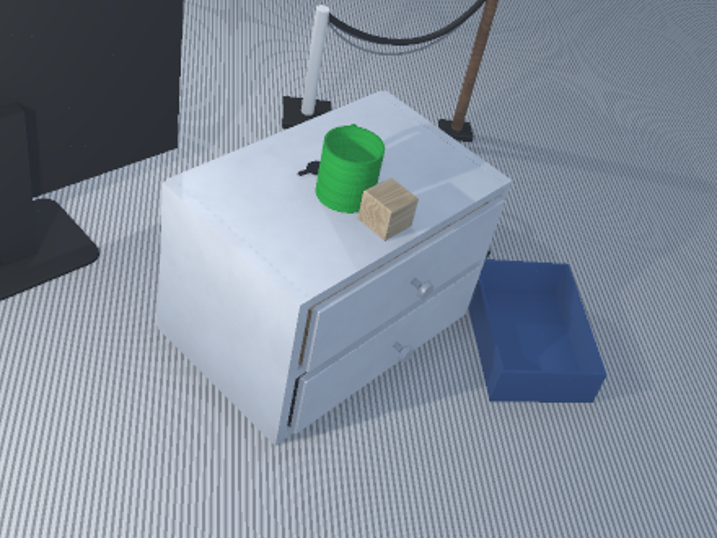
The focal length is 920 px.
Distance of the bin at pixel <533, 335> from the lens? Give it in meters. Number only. 1.52
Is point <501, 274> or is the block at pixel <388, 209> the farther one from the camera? point <501, 274>
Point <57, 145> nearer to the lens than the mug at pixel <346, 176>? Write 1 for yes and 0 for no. 0
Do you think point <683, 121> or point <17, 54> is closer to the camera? point <17, 54>
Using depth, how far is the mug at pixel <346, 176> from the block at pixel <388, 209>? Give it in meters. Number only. 0.07
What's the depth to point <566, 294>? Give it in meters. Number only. 1.55
